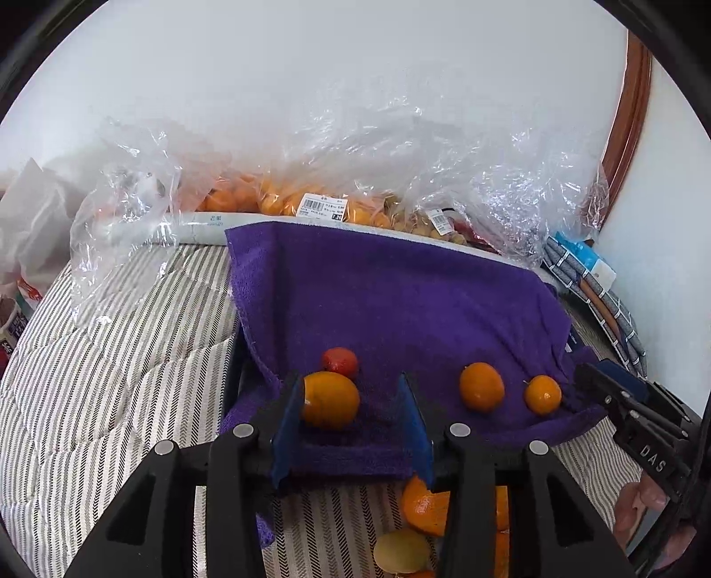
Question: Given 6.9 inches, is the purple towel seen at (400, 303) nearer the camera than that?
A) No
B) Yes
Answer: A

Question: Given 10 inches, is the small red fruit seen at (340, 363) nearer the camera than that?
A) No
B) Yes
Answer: B

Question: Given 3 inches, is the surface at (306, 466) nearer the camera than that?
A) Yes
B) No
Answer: B

